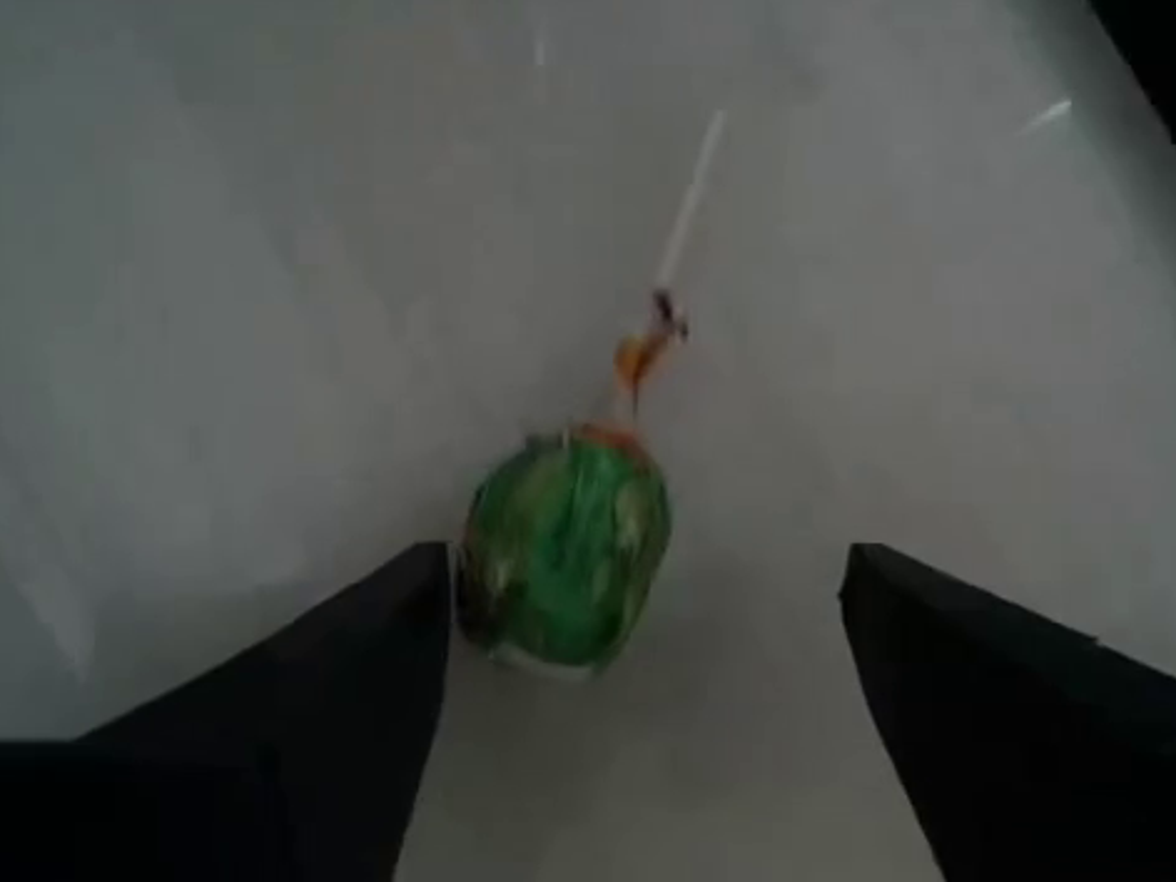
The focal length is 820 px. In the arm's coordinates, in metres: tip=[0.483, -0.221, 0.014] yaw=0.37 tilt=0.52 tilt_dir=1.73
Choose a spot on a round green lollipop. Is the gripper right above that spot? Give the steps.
Round green lollipop: pixel (561, 546)
Going straight down, the gripper lands at: (657, 577)
Offset right in the picture ≈ -0.015 m
Offset up in the picture ≈ 0.004 m
Picture right, in the arm's axes = (cos(yaw), sin(yaw)) = (cos(0.37), sin(0.37)) = (0.932, 0.362)
Picture up, in the arm's axes = (-sin(yaw), cos(yaw)) = (-0.362, 0.932)
Move = offset right × picture right + offset up × picture up = -0.015 × (0.932, 0.362) + 0.004 × (-0.362, 0.932) = (-0.015, -0.002) m
New position = tip + move = (0.483, -0.221) + (-0.015, -0.002) = (0.468, -0.223) m
Length of the move = √((-0.015)² + (-0.002)²) = 0.015 m
Lined up (within 0.02 m)? 0.015 < 0.02, so yes
